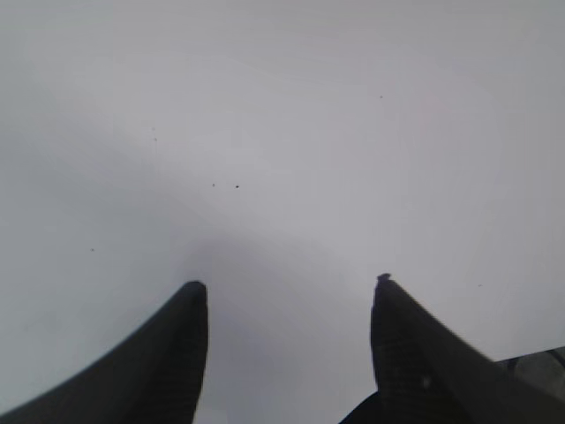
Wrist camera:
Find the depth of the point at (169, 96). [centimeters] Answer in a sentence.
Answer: The point at (169, 96) is at a depth of 21.6 cm.
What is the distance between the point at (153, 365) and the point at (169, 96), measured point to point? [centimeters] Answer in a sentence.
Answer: The point at (153, 365) and the point at (169, 96) are 16.3 cm apart.
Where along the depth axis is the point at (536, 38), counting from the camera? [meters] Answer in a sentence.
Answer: In this image, the depth of the point at (536, 38) is roughly 0.258 m.
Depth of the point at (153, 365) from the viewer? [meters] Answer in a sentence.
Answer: The point at (153, 365) has a depth from the camera of 0.078 m.
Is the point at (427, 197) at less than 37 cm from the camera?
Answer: yes
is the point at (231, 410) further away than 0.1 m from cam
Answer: yes
